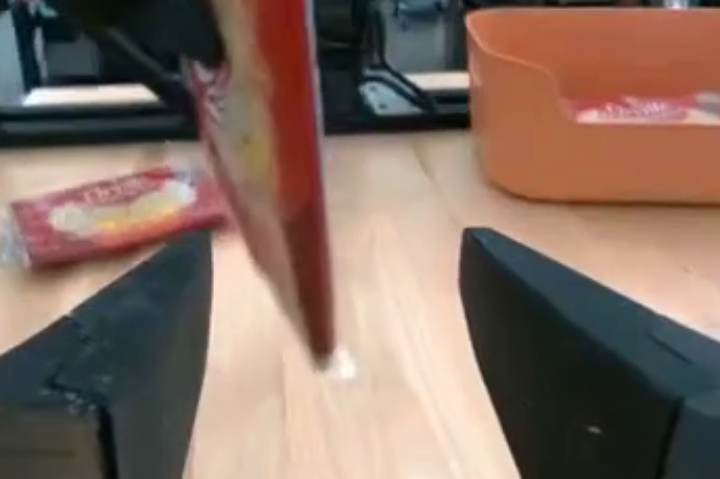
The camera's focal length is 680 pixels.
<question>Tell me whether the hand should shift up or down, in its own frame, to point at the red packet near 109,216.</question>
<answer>down</answer>
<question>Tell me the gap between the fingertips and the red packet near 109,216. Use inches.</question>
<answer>16.0 inches</answer>
